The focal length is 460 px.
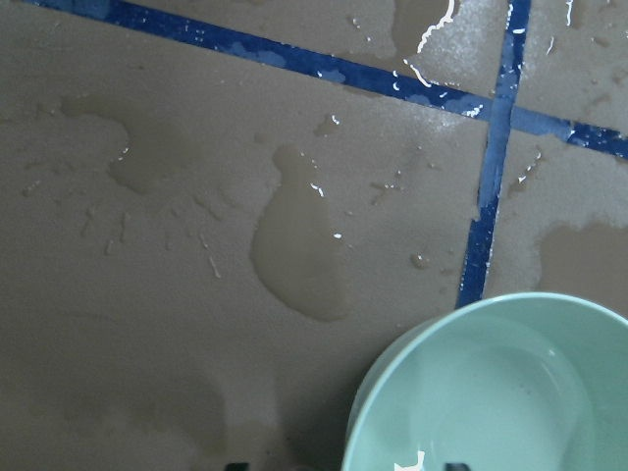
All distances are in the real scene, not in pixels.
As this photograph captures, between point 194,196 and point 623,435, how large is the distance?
0.178 metres

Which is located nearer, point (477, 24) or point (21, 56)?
point (21, 56)

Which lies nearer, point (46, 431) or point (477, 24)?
point (46, 431)

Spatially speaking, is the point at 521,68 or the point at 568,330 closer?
the point at 568,330

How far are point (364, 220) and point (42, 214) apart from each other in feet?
0.387

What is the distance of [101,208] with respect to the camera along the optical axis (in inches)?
6.53

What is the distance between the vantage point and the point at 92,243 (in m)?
0.165

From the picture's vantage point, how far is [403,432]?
169 mm

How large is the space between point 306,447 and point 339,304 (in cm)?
5.5

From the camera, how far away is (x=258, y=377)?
0.170 meters

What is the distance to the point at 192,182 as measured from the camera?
0.561 ft

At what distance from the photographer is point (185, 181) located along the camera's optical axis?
17.0 cm

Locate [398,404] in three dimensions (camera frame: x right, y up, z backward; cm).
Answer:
(3.1, -6.1, -16.8)

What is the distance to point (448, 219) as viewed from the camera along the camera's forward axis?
0.603ft

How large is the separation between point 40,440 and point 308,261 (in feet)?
0.372

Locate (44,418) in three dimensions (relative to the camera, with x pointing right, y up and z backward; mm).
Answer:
(-95, -63, -160)

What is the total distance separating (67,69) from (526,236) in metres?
0.189

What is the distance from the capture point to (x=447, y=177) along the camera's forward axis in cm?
18.5

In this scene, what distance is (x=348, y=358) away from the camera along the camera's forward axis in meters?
0.175

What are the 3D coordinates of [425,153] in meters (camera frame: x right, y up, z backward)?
(0.045, 0.034, -0.184)

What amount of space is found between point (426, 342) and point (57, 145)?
15.2cm
